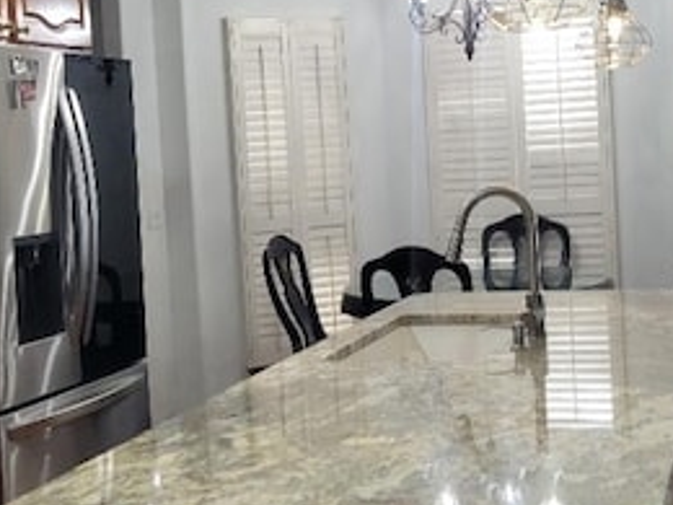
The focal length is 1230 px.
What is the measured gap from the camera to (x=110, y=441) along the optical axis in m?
4.05

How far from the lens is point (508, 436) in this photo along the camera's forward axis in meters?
2.10

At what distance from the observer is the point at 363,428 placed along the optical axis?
2209 mm

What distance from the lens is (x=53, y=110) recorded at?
3.77m

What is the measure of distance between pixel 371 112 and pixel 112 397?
3.11m

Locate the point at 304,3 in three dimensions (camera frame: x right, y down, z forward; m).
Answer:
(-0.17, -1.32, 6.50)

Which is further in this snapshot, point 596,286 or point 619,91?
point 619,91

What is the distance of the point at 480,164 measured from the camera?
659 cm

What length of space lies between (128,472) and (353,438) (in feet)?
1.28

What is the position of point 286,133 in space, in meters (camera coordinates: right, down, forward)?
(-0.26, -0.62, 6.41)

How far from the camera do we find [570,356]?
283 centimetres

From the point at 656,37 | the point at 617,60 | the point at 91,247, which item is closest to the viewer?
the point at 91,247

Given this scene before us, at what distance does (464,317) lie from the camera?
3511mm

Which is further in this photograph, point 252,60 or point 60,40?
point 252,60

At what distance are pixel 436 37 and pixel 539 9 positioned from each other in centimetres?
292

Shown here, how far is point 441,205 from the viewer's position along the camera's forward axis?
668cm

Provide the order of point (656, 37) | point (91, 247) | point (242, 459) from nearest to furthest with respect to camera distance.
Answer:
point (242, 459)
point (91, 247)
point (656, 37)

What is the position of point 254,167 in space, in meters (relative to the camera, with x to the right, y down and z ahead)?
(-0.42, -0.44, 6.36)

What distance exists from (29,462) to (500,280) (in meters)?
2.56

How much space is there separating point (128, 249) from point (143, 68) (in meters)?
2.04

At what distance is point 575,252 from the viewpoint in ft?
21.1

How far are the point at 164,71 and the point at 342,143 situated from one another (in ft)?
3.46
